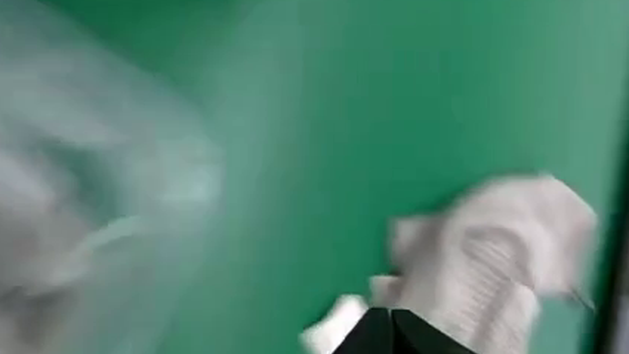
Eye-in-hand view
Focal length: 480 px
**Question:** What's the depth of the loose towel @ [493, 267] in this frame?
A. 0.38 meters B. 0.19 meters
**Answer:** A. 0.38 meters

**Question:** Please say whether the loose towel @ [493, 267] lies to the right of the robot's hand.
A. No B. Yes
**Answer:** B. Yes

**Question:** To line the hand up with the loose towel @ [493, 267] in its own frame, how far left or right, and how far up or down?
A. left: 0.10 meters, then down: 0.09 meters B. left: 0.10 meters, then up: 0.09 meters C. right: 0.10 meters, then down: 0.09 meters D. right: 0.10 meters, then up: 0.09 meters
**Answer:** C. right: 0.10 meters, then down: 0.09 meters

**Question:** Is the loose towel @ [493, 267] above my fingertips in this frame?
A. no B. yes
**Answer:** B. yes

